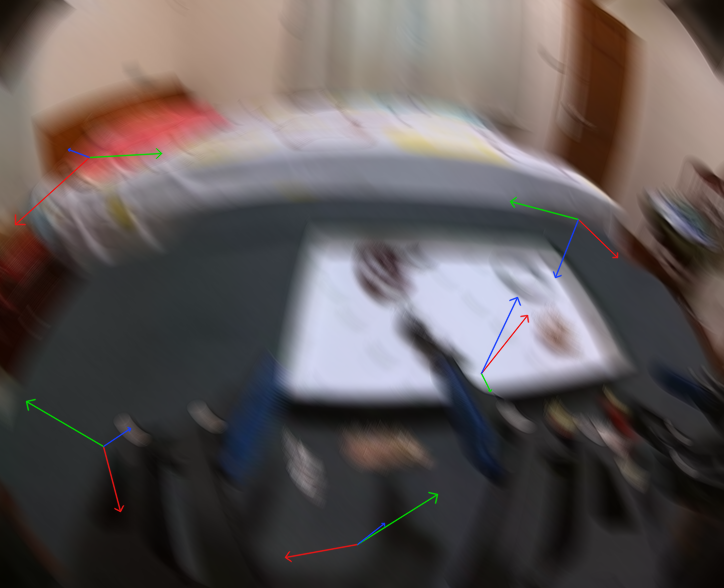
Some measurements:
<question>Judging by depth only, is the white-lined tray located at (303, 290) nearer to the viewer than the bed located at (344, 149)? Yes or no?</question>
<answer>yes</answer>
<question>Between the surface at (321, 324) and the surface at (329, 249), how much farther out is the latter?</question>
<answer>7.9 centimeters</answer>
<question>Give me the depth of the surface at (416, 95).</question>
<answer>143.7 centimeters</answer>
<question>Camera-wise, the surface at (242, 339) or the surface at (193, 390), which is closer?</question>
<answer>the surface at (193, 390)</answer>
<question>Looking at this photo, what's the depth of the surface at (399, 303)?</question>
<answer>27.2 centimeters</answer>
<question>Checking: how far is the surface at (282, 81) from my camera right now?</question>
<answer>143.6 centimeters</answer>
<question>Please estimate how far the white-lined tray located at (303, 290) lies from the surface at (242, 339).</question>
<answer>7.3 centimeters</answer>
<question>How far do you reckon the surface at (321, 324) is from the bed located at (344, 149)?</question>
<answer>39.5 centimeters</answer>
